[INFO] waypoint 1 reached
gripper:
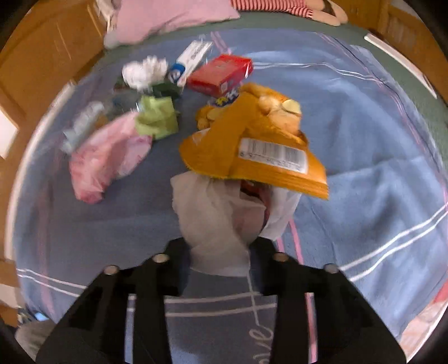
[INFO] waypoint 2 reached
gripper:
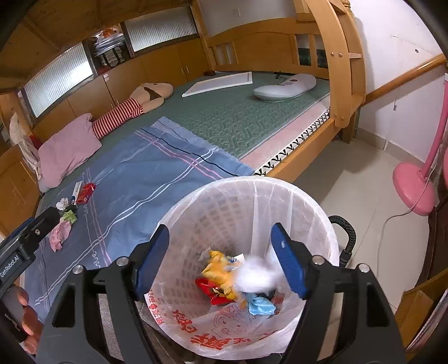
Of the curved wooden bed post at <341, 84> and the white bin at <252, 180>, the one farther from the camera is the curved wooden bed post.
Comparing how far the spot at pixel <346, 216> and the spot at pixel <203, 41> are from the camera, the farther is the spot at pixel <203, 41>.
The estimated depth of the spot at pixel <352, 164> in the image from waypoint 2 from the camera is 0.77 metres.
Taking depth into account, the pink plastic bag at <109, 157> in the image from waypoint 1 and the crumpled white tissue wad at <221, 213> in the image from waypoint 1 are 0.11 metres apart.
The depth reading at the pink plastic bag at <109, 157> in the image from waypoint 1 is 0.13 metres.
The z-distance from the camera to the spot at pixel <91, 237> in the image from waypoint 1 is 0.14 metres.
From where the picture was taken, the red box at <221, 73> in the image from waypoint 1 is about 0.20 metres away.
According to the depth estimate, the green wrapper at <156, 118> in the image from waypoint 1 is 0.15 metres from the camera.
